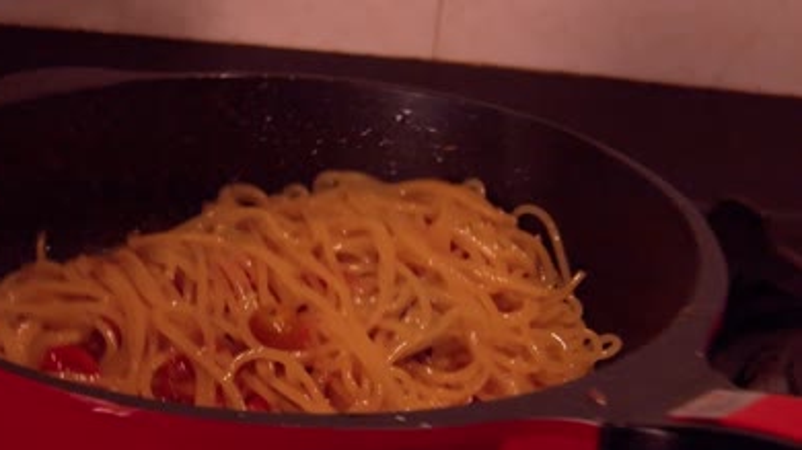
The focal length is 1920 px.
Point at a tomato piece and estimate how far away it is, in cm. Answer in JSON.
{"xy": [280, 329], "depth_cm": 60.1}
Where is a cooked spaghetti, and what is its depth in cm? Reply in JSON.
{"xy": [301, 301], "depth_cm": 61.7}
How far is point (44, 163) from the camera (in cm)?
63.7
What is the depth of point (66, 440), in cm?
47.2
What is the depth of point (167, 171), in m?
0.669
